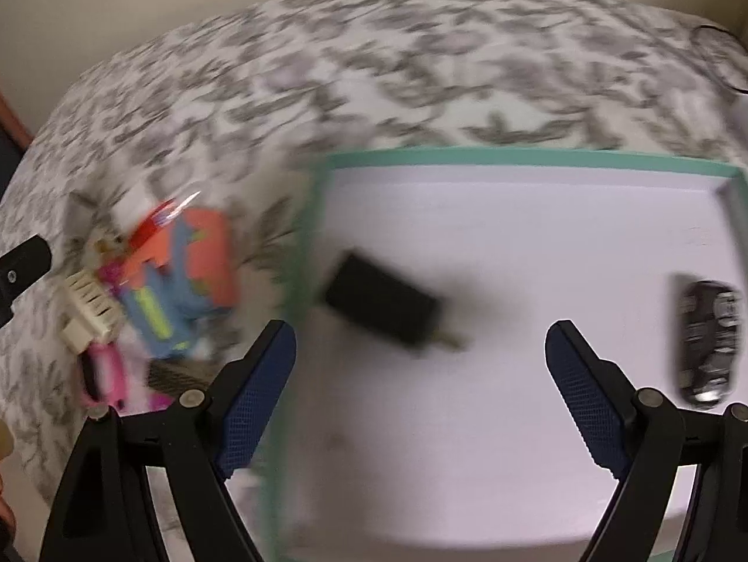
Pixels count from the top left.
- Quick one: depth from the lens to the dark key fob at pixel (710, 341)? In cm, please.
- ~12.9 cm.
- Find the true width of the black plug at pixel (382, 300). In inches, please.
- ~1.1 in.
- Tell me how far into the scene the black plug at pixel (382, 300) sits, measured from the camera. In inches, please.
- ~5.8 in.
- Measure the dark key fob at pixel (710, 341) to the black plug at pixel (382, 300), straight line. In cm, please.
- ~16.5 cm.
